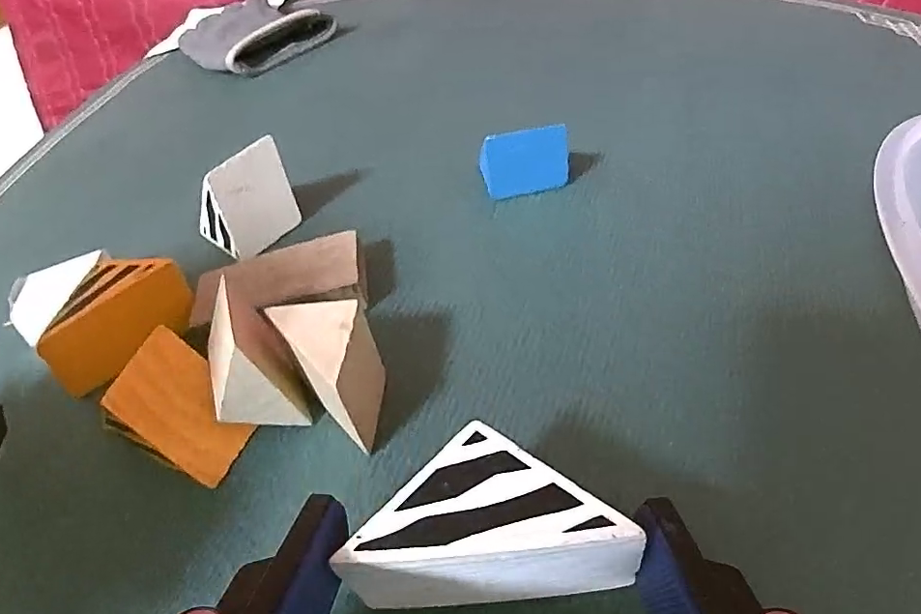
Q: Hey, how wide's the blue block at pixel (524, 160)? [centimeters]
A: 3.2 centimeters
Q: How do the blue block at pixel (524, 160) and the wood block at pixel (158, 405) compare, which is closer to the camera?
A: the wood block
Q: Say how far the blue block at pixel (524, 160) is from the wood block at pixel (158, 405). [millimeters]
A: 145 millimeters
